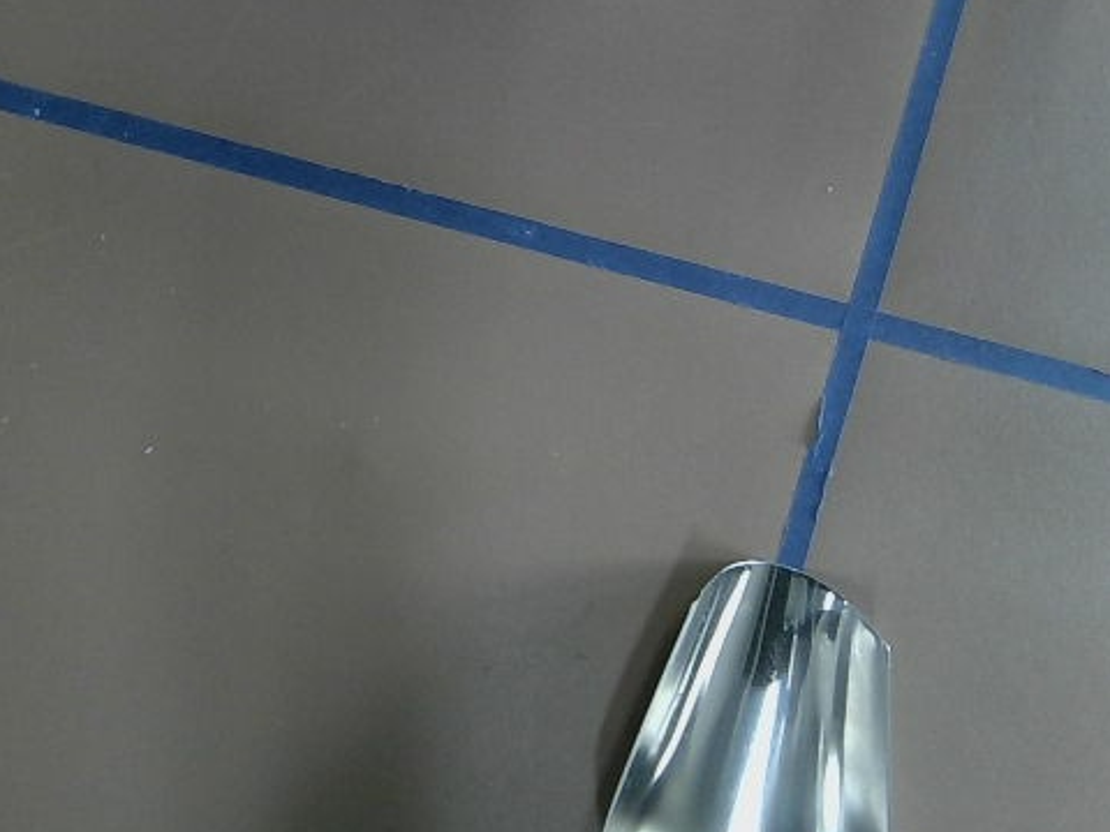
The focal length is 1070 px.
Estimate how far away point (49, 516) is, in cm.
36.5
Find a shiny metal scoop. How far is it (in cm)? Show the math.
Position in the image: (750, 793)
Edges: (641, 729), (886, 729)
Size in pixels = 886 - 641 = 245 px
Physical size ~ 8.5 cm
Depth = focal length * physical size / size in pixels = 1070 * 8.5 / 245 = 37.1 cm
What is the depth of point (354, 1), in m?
0.357
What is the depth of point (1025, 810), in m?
0.380
